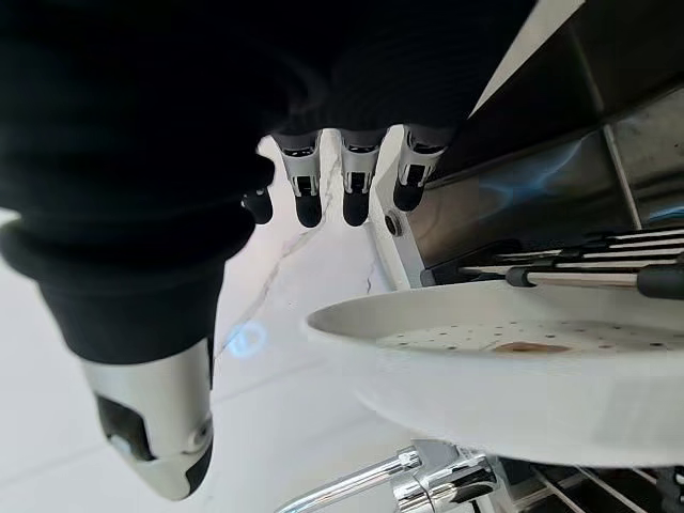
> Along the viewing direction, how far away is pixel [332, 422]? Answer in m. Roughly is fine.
0.53
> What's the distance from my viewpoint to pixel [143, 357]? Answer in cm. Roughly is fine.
7
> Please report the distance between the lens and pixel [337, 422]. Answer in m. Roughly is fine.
0.53
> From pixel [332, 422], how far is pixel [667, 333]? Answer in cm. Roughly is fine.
45
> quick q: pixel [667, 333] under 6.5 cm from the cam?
no
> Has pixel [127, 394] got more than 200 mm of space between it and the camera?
no
